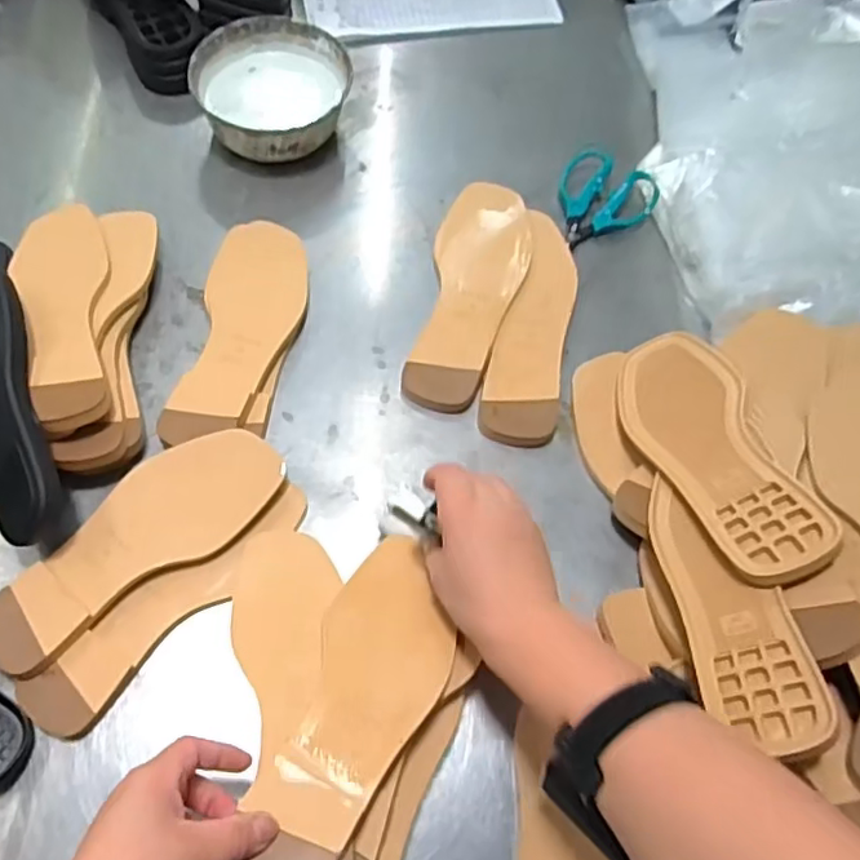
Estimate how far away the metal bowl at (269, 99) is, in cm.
71.9
